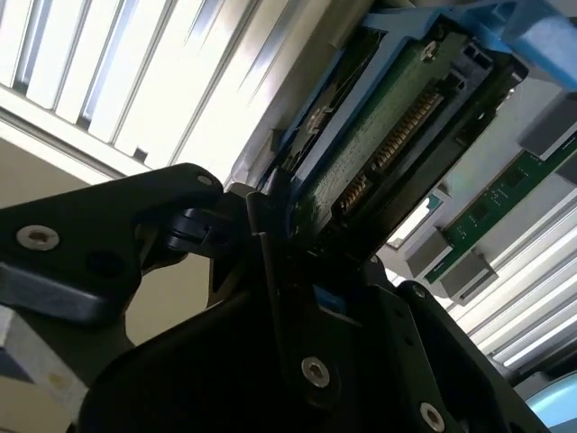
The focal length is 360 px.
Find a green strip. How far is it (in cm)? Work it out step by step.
Position in the image: (527, 170)
Edges: (486, 189), (507, 212)
Span in the image = √((507 - 486)² + (212 - 189)²) = 31 px
True span ≈ 2.0 cm
Depth = focal length · true span / span in the image = 360 · 2.0 / 31 = 23.2 cm
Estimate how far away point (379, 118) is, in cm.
11.0
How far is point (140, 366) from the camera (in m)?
0.060
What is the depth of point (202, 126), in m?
0.240
